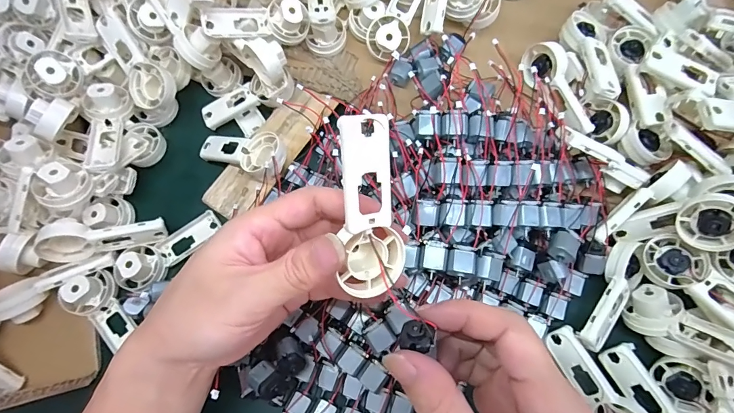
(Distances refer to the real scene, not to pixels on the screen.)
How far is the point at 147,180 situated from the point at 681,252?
454 mm

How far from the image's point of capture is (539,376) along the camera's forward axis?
163 mm

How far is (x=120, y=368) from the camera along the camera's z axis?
0.203 metres

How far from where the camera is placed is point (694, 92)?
0.947 feet

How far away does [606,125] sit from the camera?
321 millimetres

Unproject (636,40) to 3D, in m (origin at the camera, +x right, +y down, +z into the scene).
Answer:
(0.233, -0.143, 0.329)

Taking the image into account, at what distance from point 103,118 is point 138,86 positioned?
0.042m

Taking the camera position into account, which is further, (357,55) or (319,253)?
(357,55)

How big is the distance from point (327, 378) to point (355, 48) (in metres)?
0.301

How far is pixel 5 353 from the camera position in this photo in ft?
1.040

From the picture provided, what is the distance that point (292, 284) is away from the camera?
184 mm

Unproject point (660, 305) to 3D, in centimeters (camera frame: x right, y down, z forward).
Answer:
(21.7, 7.3, 28.2)

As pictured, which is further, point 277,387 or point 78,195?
point 78,195

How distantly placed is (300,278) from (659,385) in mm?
288

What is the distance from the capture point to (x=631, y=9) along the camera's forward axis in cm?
34.2

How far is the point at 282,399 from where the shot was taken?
0.291 m

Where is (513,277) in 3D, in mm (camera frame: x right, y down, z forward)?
(119, 58, 309)

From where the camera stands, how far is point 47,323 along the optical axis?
1.067ft

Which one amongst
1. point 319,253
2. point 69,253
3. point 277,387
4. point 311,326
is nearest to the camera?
point 319,253

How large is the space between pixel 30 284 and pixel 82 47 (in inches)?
8.59

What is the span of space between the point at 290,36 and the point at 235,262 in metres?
0.244

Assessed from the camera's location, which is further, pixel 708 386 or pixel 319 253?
pixel 708 386

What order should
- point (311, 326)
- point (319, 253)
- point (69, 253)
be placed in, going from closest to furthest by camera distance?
point (319, 253) → point (311, 326) → point (69, 253)
